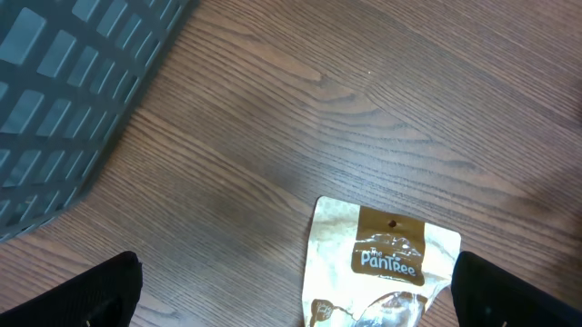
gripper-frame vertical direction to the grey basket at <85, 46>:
up
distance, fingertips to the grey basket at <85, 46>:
17.7 cm
